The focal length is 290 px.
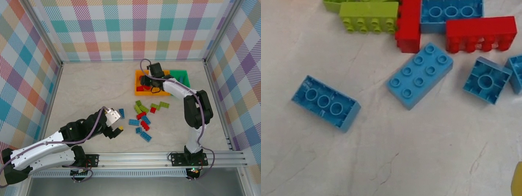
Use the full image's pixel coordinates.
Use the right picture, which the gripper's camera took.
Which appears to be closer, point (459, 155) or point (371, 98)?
point (459, 155)

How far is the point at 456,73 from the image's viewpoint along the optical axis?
299mm

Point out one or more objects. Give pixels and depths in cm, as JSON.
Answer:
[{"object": "loose bricks", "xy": [420, 74], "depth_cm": 28.3}]

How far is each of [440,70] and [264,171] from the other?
20.5cm

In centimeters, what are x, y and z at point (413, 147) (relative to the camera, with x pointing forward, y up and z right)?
(28.2, -4.6, 2.0)

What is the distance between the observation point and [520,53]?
11.68 inches

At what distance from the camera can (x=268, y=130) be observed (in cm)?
30.7

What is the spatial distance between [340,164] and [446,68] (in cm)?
13.9

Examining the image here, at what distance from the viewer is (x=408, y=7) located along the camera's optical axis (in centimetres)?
29.5

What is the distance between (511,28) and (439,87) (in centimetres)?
8.6

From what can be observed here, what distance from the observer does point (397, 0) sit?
320 mm

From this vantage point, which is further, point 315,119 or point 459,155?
point 315,119

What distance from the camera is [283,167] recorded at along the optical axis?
29.2cm

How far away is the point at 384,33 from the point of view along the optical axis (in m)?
0.324

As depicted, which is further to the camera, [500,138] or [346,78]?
[346,78]

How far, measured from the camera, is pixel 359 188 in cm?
27.6

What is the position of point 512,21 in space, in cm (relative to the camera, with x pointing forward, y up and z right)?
(27.4, 7.2, 11.4)

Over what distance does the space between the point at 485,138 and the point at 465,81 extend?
58 mm
